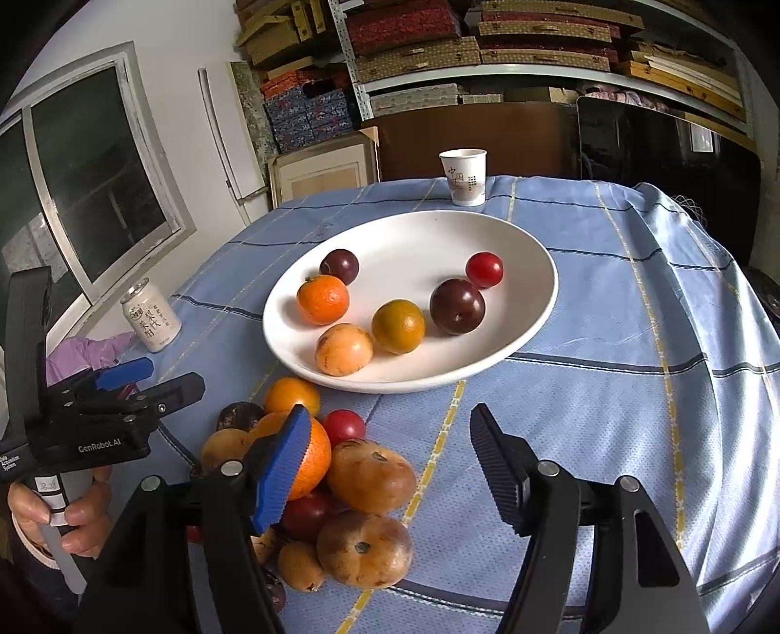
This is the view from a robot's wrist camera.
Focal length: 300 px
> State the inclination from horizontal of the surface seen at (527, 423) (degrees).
0
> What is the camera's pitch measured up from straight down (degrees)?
51
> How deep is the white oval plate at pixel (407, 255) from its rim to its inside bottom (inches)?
1.3
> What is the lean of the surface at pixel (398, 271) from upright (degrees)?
90
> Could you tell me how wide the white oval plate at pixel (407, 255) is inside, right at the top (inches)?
9.8
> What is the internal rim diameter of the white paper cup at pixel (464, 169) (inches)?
2.3
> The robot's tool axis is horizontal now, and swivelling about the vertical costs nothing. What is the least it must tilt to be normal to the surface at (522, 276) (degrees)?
54
